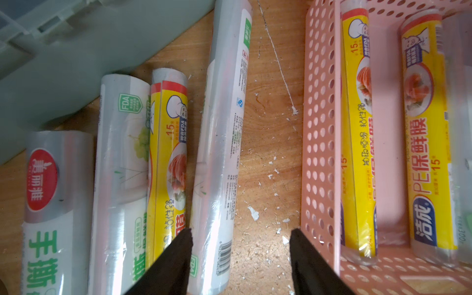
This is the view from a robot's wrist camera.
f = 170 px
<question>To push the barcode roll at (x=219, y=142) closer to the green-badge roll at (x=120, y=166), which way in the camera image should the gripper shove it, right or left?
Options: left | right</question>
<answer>left</answer>
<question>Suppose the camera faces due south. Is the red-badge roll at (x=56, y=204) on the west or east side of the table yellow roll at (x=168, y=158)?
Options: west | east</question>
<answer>east</answer>
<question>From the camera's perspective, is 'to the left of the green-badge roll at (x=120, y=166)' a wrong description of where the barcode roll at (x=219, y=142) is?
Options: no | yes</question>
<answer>yes</answer>
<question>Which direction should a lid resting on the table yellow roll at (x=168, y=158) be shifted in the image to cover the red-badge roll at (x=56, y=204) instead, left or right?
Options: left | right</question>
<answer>left</answer>
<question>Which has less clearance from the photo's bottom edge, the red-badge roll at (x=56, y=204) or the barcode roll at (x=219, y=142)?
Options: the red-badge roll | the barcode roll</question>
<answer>the red-badge roll</answer>
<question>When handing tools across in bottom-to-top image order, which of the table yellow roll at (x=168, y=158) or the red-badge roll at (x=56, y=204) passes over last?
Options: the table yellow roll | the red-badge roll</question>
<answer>the table yellow roll</answer>
